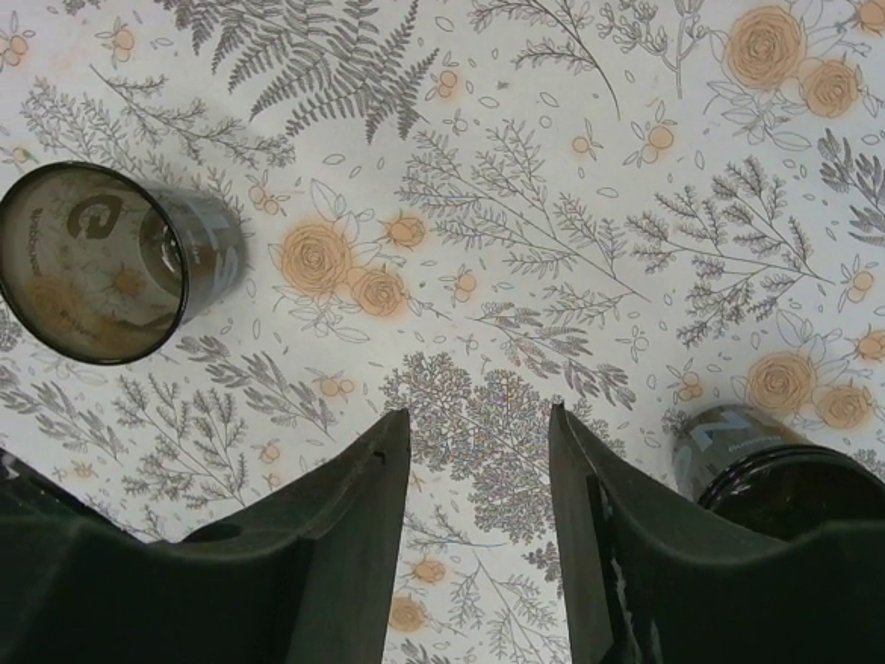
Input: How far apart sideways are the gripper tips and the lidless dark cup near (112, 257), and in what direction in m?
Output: Left 0.211 m.
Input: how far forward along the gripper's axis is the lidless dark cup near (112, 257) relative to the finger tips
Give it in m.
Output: Approximately 0.172 m.
